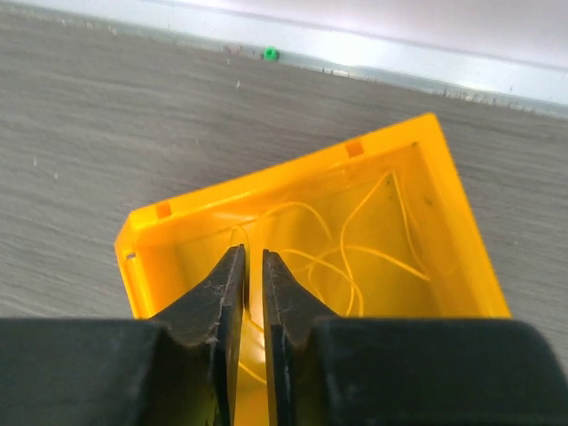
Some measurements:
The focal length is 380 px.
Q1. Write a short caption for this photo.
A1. A dark gripper reaches over a yellow bin holding thin yellow strands on a grey surface.

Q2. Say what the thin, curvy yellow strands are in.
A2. in the yellow bin

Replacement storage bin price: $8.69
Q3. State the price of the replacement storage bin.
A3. The replacement storage bin costs $8.69.

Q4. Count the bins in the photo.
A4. There is one bin.

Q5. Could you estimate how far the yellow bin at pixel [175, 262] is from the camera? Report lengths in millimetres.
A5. 240mm

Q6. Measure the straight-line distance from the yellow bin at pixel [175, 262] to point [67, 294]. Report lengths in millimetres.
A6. 86mm

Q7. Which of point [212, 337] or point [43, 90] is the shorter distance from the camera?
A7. point [212, 337]

